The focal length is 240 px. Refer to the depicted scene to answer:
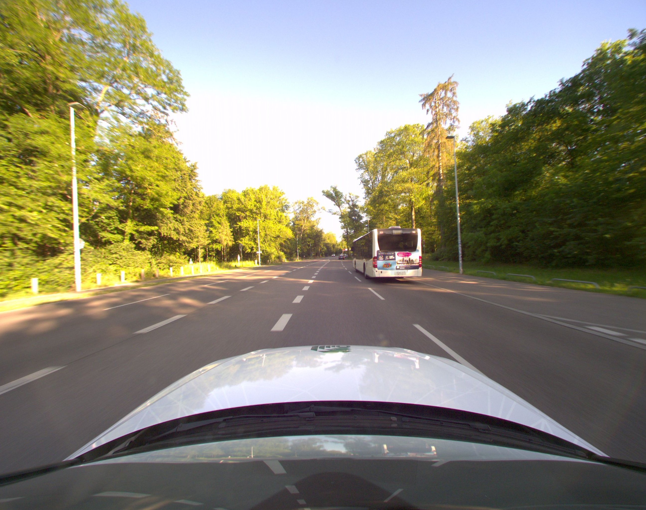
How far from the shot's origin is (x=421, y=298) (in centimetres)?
824

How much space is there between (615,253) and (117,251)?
33.7 m

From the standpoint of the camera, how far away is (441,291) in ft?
31.3

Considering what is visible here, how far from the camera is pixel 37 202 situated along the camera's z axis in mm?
13925

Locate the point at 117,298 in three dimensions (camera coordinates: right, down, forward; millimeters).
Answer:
(-8223, 1732, 9441)

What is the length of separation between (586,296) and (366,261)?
9.09 meters

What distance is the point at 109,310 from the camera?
720 centimetres

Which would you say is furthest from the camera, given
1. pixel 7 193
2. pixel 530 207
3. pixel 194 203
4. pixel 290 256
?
pixel 290 256

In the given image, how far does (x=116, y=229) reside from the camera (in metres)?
20.8

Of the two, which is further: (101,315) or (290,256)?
(290,256)

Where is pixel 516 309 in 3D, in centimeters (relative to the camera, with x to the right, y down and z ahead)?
(503, 146, 643)

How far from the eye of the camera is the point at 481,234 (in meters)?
19.8

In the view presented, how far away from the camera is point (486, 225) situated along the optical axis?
72.7ft

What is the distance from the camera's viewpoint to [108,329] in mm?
5247

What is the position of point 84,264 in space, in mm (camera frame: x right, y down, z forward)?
(-14871, 671, 14764)

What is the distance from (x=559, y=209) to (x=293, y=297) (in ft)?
56.9

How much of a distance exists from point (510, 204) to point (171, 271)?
29.1 metres

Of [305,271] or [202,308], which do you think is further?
[305,271]

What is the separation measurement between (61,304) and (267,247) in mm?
40367

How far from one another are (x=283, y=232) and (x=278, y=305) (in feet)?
138

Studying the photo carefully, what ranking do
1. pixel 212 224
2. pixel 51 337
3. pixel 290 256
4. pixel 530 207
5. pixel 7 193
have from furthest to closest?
pixel 290 256 → pixel 212 224 → pixel 530 207 → pixel 7 193 → pixel 51 337

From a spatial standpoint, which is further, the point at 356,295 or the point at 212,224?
the point at 212,224

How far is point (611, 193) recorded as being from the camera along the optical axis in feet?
41.6
